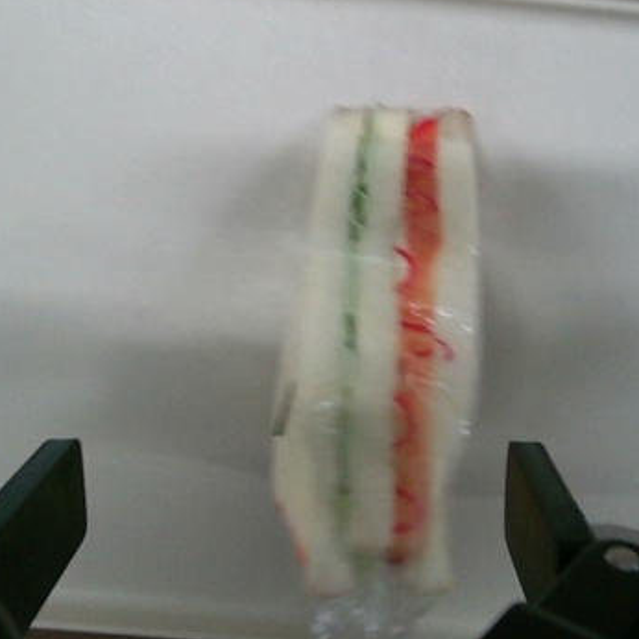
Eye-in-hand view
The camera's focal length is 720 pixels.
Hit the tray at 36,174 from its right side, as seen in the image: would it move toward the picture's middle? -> No
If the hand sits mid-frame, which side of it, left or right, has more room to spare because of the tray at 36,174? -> Right
